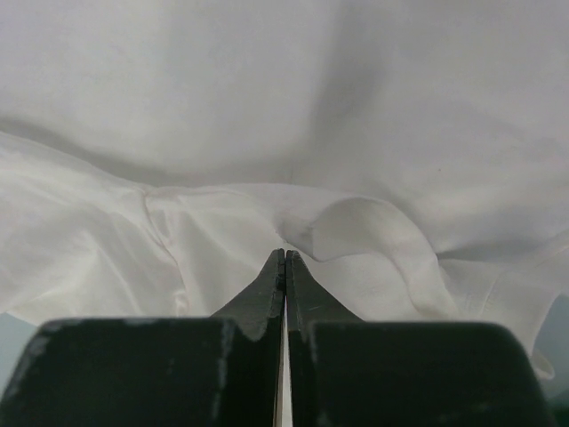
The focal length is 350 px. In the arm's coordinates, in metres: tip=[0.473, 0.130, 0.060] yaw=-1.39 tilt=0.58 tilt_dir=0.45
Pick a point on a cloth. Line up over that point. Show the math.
Cloth: at (184, 138)
Where the gripper would land: (292, 239)
Offset right in the picture: about -0.057 m
Offset up in the picture: about 0.046 m
Picture right, in the arm's axes = (cos(yaw), sin(yaw)) = (cos(-1.39), sin(-1.39)) = (0.180, -0.984)
Picture up, in the arm's axes = (-sin(yaw), cos(yaw)) = (0.984, 0.180)
Move = offset right * picture right + offset up * picture up = -0.057 * (0.180, -0.984) + 0.046 * (0.984, 0.180) = (0.035, 0.064) m
Goal = tip + move = (0.473, 0.130) + (0.035, 0.064) = (0.508, 0.194) m
Length of the move = sqrt(0.035^2 + 0.064^2) = 0.073 m
Already lined up (within 0.02 m)? 0.073 >= 0.02, so no
